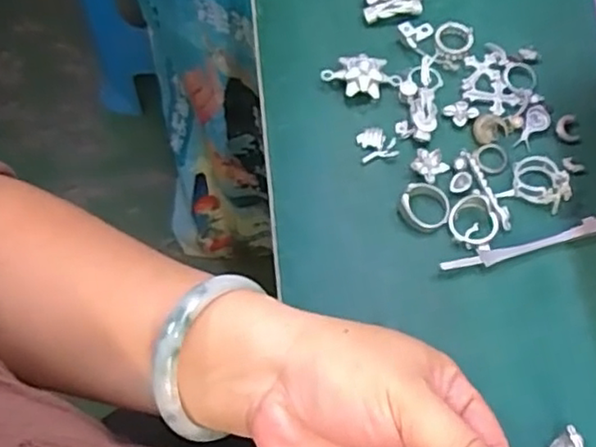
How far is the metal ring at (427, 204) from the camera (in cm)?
34.7
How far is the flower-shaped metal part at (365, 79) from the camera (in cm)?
37.6
